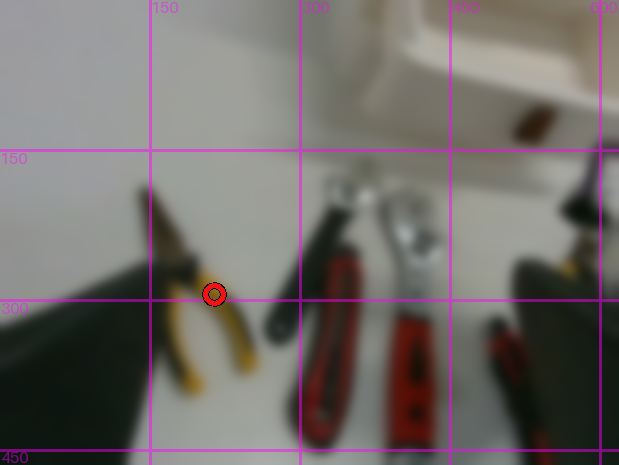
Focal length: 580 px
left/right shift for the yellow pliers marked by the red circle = 3.9 inches left
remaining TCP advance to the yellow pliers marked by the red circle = 5.2 inches
